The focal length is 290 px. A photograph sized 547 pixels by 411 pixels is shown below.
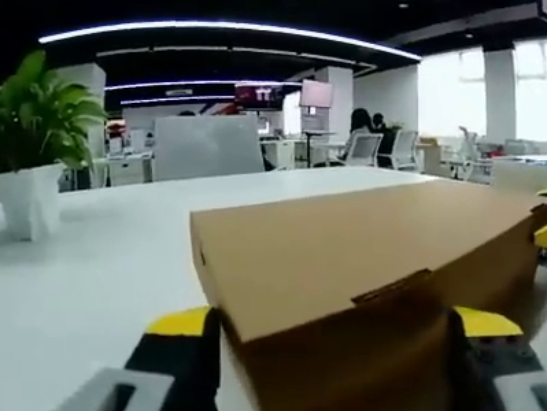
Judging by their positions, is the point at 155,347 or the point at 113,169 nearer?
the point at 155,347

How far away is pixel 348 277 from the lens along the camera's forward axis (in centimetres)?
10.6

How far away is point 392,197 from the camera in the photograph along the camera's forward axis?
214 mm

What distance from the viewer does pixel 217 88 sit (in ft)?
18.258

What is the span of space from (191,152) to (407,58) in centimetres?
523.0

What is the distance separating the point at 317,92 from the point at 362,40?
154.2 centimetres

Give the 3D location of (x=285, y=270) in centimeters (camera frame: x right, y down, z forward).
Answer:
(0.5, 2.6, 11.5)

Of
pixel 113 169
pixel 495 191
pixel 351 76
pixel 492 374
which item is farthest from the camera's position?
pixel 351 76

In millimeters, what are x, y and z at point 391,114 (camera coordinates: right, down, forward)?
(2320, -1830, 5195)

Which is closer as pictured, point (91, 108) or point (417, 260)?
point (417, 260)

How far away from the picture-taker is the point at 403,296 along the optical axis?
3.88 inches

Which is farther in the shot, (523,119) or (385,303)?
(523,119)

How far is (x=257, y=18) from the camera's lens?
3449 millimetres

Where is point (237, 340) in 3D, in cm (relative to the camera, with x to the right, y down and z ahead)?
(-1.2, 4.1, 8.1)

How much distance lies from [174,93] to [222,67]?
1163 mm

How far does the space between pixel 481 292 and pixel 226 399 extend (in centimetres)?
16.7

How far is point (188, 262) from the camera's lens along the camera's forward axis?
0.348 meters

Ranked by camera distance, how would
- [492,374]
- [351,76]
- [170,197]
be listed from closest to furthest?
[492,374] → [170,197] → [351,76]

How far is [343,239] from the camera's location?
0.462 feet

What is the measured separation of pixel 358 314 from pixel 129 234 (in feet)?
1.483

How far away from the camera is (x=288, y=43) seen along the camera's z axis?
183.42 inches

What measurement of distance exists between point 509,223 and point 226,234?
0.177 m

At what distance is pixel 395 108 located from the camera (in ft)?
16.765
